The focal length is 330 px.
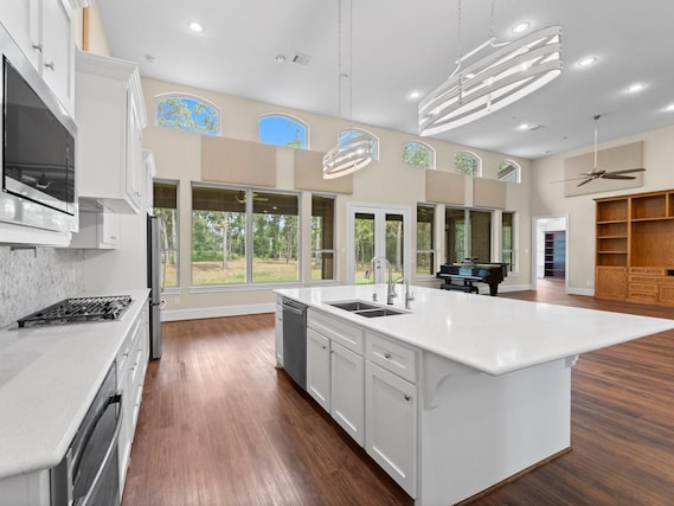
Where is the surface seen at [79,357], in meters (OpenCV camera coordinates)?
(-1.04, 0.42, 1.27)

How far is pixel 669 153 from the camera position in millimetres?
7716

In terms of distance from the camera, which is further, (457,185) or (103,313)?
(457,185)

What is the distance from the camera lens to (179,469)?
6.20 ft

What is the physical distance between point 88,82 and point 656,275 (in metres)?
10.3

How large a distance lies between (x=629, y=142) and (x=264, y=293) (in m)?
9.42

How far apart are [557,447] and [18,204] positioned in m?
2.94

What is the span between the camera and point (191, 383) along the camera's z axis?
3.07 m

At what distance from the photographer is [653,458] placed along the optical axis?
208 cm

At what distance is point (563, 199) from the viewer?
969 centimetres

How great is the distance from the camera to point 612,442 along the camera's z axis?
2237 millimetres

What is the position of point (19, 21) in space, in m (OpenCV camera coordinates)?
(-1.11, -0.80, 1.09)

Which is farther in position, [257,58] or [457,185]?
[457,185]

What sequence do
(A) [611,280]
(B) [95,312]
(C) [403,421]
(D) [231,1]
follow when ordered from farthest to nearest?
(A) [611,280] > (D) [231,1] > (B) [95,312] > (C) [403,421]

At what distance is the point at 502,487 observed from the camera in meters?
1.82

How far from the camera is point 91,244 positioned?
245 centimetres

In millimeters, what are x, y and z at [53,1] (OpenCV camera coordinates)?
(-1288, -1140, 1426)

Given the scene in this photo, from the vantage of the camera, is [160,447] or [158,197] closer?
[160,447]

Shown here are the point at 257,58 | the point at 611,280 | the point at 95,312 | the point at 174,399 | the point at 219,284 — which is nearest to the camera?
the point at 95,312

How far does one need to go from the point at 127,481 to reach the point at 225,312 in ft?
14.2

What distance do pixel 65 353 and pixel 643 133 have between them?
37.0 feet

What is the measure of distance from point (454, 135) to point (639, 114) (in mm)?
3514

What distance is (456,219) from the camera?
30.2ft
